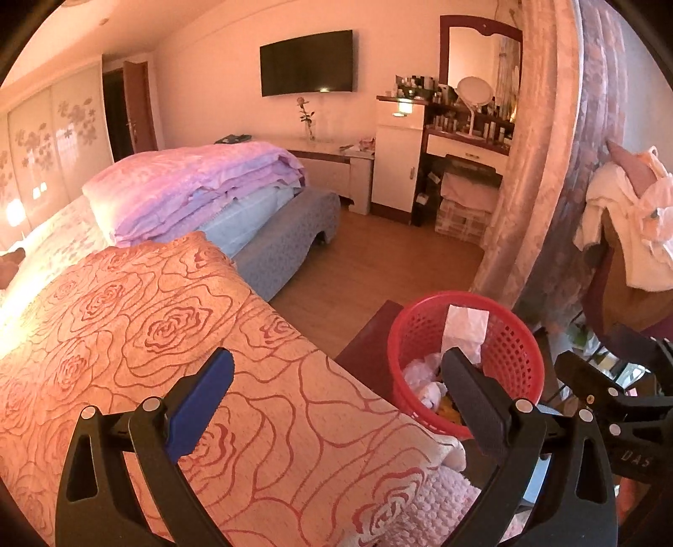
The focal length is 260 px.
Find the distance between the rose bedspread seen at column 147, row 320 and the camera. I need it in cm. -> 22.8 cm
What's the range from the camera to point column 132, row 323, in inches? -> 8.8 in
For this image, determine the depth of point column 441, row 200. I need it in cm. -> 146.4 cm
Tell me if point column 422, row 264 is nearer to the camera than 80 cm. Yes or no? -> no
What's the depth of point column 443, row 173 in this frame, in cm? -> 141.0 cm
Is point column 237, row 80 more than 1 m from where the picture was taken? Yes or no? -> yes
